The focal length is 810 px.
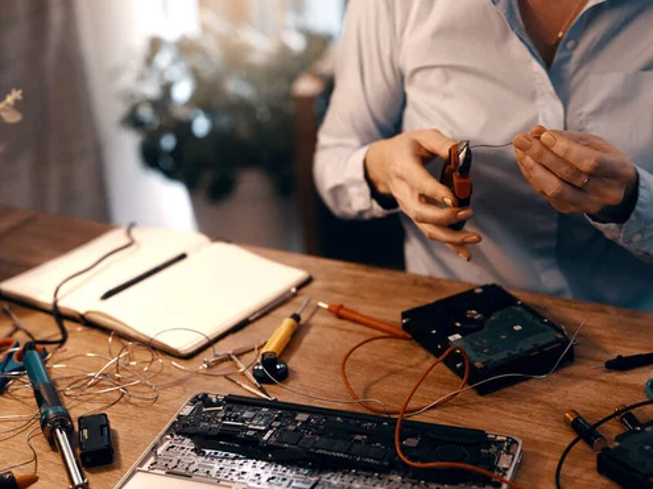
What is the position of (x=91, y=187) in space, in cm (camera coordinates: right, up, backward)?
(-72, 17, -250)

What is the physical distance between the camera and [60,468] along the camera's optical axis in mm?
815

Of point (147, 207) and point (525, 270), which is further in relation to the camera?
point (147, 207)

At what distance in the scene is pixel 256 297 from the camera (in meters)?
1.09

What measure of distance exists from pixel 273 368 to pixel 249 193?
1.34 meters

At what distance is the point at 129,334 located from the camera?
3.39 feet

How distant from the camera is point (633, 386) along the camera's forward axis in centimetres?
88

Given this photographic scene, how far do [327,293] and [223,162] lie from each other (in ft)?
3.66

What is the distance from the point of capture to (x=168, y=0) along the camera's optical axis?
2566 mm

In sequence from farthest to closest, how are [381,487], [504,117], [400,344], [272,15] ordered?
[272,15], [504,117], [400,344], [381,487]

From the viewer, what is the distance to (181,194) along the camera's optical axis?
2.79 m

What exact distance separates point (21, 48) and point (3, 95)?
14 cm

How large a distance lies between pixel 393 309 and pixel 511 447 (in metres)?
0.32

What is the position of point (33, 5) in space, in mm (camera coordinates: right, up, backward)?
(-810, 660, -2246)

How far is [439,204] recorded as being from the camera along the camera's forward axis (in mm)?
1178

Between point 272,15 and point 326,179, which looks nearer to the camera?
point 326,179

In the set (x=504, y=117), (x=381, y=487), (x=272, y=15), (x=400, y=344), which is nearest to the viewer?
(x=381, y=487)

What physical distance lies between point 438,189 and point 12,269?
671mm

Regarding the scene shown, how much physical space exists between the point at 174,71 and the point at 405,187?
4.41 feet

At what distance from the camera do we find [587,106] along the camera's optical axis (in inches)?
46.1

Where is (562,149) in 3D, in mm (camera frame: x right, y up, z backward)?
(271, 109, -931)

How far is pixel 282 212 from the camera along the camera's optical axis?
2.31m
